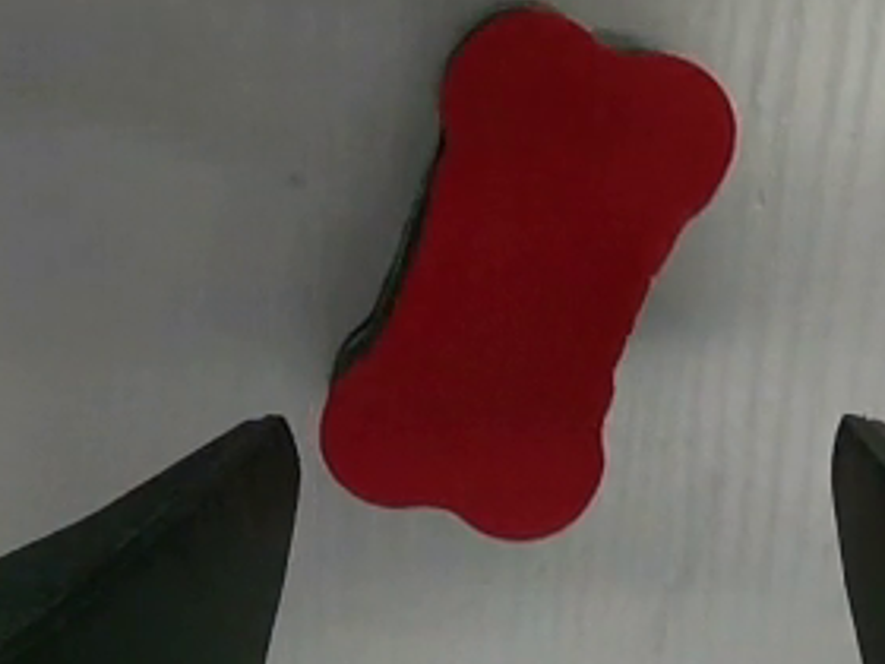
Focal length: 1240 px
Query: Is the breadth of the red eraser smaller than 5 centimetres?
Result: yes
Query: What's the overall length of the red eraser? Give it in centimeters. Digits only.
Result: 6.8
